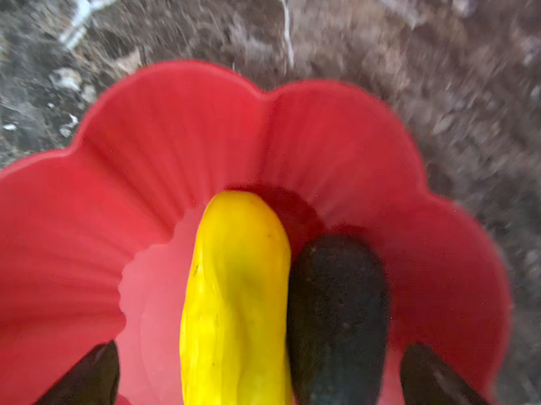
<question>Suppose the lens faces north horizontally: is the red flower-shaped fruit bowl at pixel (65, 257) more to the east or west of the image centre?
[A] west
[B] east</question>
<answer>A</answer>
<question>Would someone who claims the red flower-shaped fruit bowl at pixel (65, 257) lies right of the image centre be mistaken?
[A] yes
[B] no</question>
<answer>A</answer>
